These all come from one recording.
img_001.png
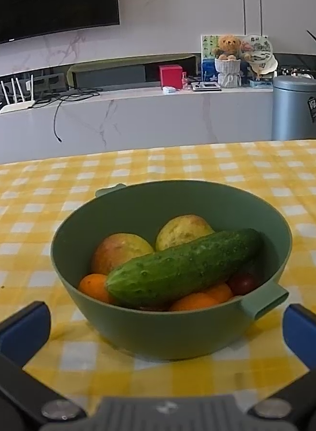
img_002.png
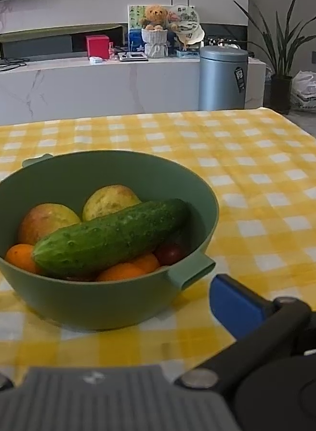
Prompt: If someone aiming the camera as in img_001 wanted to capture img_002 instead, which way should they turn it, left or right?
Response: Right.

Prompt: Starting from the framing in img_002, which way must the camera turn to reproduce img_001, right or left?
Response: Left.

